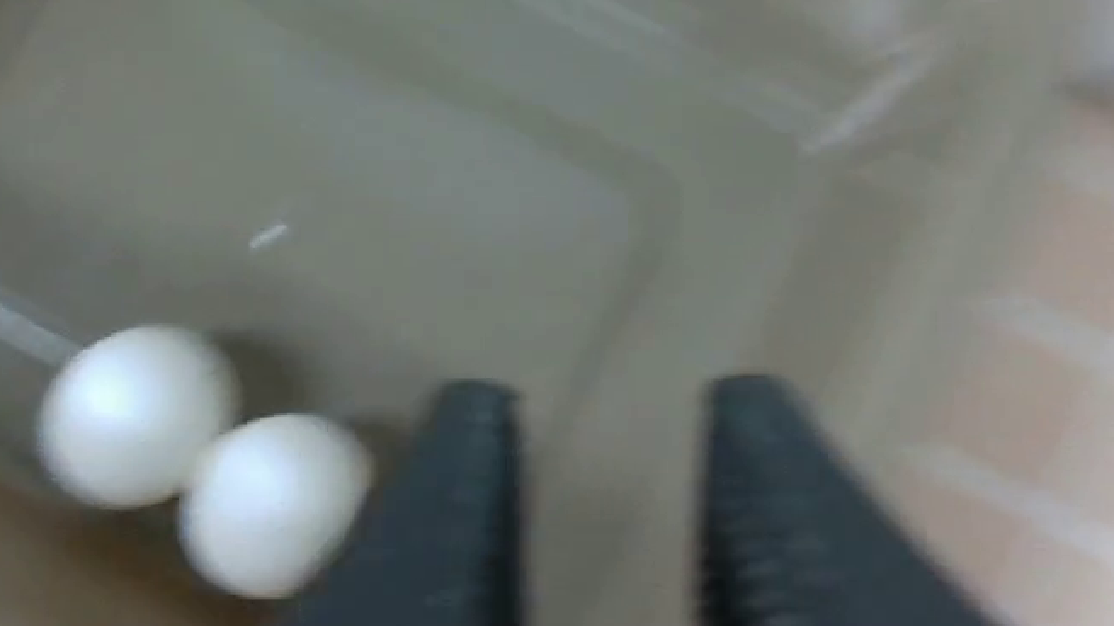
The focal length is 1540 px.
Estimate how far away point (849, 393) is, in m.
0.29
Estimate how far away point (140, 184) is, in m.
0.39
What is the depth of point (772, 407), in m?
0.11
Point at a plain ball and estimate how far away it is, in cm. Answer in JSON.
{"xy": [145, 393], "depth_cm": 34.9}
